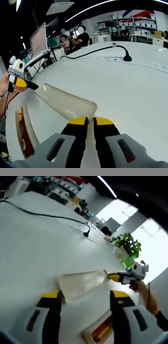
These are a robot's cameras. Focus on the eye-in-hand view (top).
> What's the distance to point (x=80, y=105) from the camera position in mm?
152 millimeters
> Estimate the real-world distance between the white table near (x=148, y=91) and point (x=80, y=105). Report lengths in mm.
156 millimeters
> What's the range from the camera to the white table near (x=148, y=91) in mm?
118 millimeters
> Can you see whether point (x=73, y=58) or point (x=118, y=39) is farther from the camera?
point (x=118, y=39)
> How much is the distance from point (x=53, y=89) to point (x=118, y=39) in mm?
4196 millimeters
> What's the distance to point (x=77, y=83) from the camera position in mm?
224 millimeters
